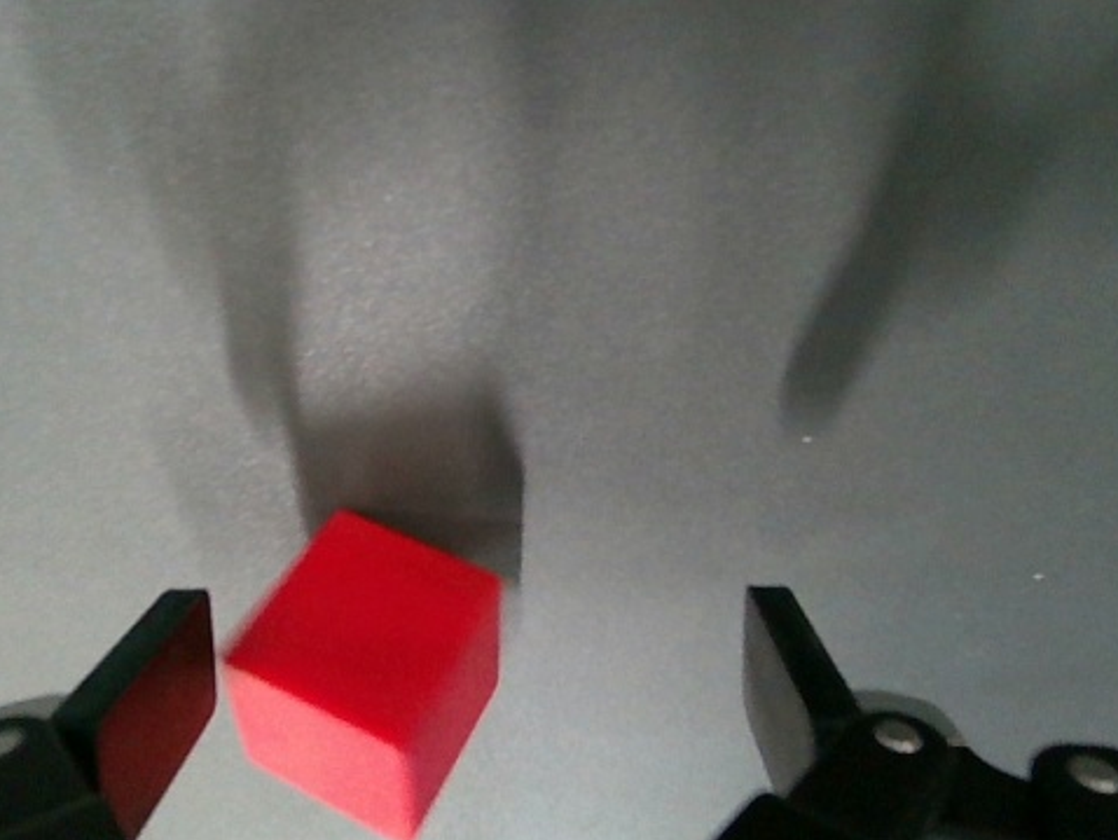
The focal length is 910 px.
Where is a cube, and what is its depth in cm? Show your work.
Position in the image: (363, 672)
Endpoints: (297, 789), (428, 546)
Apparent size = sqrt((428 - 297)^2 + (789 - 546)^2) = 276 px
Real size: about 4.4 cm
Depth = focal length * real size / apparent size = 910 * 4.4 / 276 = 14.5 cm
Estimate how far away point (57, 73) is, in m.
0.120
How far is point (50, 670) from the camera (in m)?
0.204
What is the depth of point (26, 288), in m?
0.141
